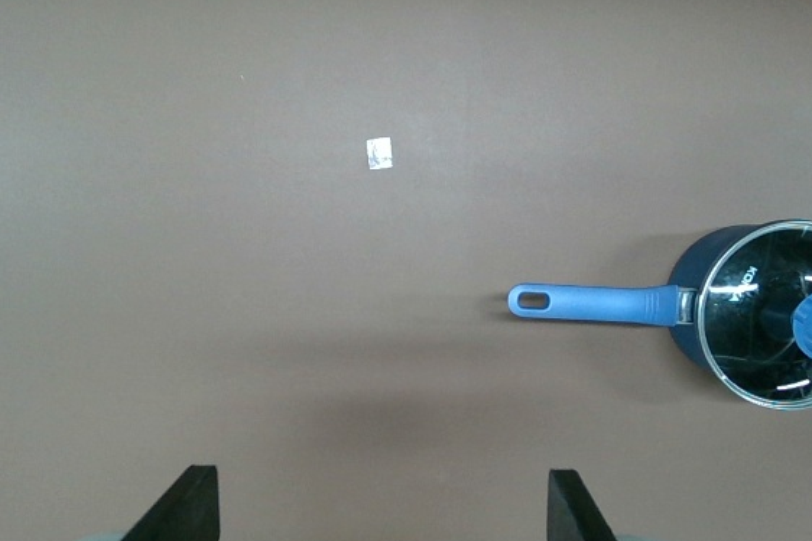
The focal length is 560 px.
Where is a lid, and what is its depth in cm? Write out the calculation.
Position in the image: (789, 344)
Edge pixels: (787, 222), (787, 408)
Size in pixels = 408 - 222 = 186 px
Actual size ≈ 17.1 cm
Depth = focal length · actual size / size in pixels = 560 · 17.1 / 186 = 51.5 cm
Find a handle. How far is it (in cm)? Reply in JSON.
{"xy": [536, 301], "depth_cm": 51.2}
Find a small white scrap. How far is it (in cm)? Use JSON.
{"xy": [379, 146], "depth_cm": 57.4}
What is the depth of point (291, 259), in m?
0.58
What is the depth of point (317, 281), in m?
0.58
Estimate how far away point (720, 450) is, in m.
0.59
